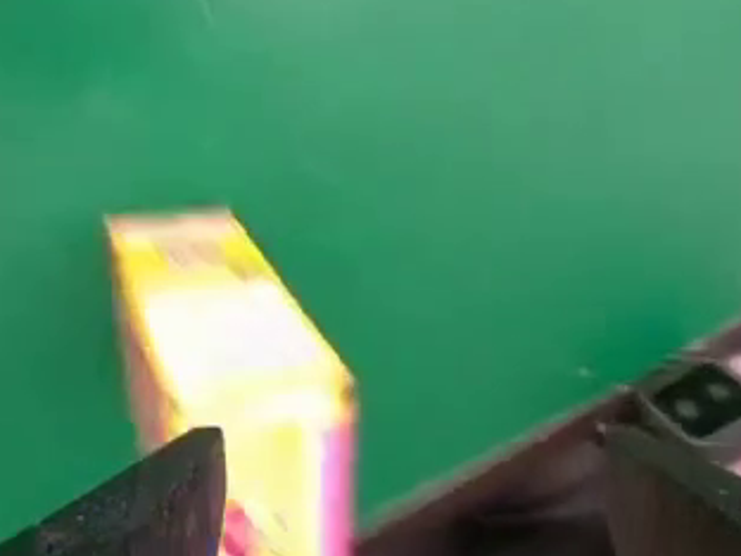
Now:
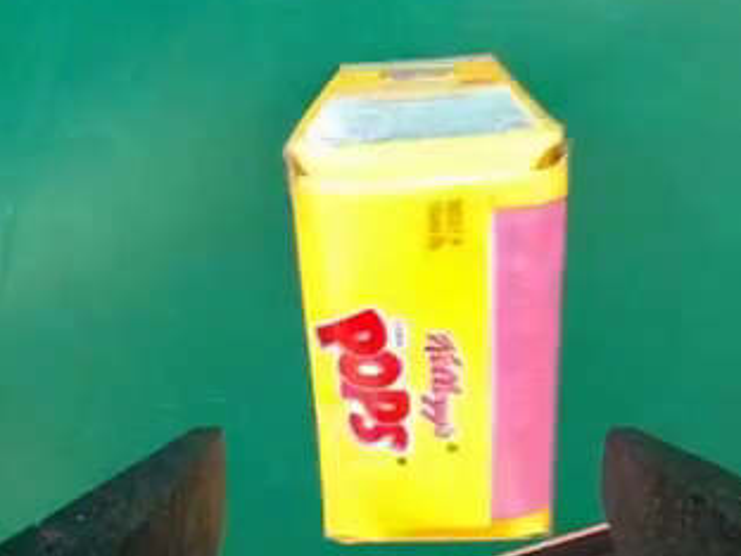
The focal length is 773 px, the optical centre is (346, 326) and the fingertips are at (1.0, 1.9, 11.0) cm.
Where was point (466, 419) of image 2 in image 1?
[293, 544]
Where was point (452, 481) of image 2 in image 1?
out of view
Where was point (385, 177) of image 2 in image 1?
[238, 412]
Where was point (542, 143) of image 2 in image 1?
[334, 379]
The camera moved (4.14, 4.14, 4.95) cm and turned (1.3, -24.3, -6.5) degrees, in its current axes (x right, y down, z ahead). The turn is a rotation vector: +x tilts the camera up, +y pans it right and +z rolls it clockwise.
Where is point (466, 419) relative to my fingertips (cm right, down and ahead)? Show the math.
In image 1: (293, 544)
Lens distortion: small
Without the rotation = (293, 544) rotated by (-1.3, 24.3, 6.5) degrees = (605, 588)
Shift in y = 588 − 419 = 169 px
Pixels from centre = 588 − 326 = 262 px
Depth = (focal length × move down − pixels from centre × move ahead) ÷ shift = (773 × 4.14 − 262 × 4.95) ÷ 169 = (3200.22 − 1296.9) ÷ 169 = 1903.32 ÷ 169 = 11.3 cm
Right of the camera = (x − centre x) × depth ÷ focal length = (466 − 346) × 11.3 ÷ 773 = 1.8 cm
Down from the camera = (y − centre y) × depth ÷ focal length = (419 − 326) × 11.3 ÷ 773 = 1.4 cm
Offset = (right, down, depth) − fingertips = (1.8, 1.4, 11.3) − (1.0, 1.9, 11.0) = (0.8, -0.5, 0.3) cm
Between the fingers? yes
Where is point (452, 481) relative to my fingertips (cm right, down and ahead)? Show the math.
In image 1: out of view, so can't triangulate
Depth ≈ 12.4 cm
Right of the camera = (x − centre x) × depth ÷ focal length = (452 − 346) × 12.4 ÷ 773 = 1.7 cm
Down from the camera = (y − centre y) × depth ÷ focal length = (481 − 326) × 12.4 ÷ 773 = 2.5 cm
Offset = (right, down, depth) − fingertips = (1.7, 2.5, 12.4) − (1.0, 1.9, 11.0) = (0.7, 0.6, 1.4) cm
Between the fingers? maybe
